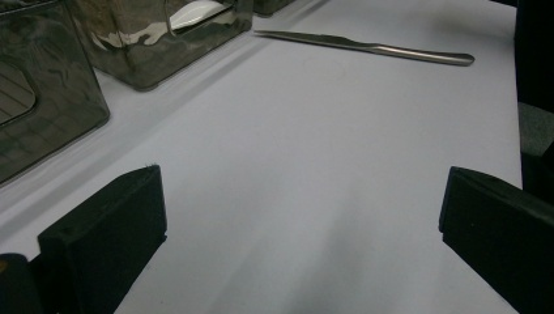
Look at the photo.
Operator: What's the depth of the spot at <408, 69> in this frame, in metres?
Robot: 0.276 m
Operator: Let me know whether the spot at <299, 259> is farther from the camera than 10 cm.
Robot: yes
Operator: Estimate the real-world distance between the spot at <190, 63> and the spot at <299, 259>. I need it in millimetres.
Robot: 184 mm
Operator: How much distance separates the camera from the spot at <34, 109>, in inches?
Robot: 5.8 in
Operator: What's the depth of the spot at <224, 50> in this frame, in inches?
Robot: 10.4 in
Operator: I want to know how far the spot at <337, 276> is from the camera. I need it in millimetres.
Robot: 139 mm
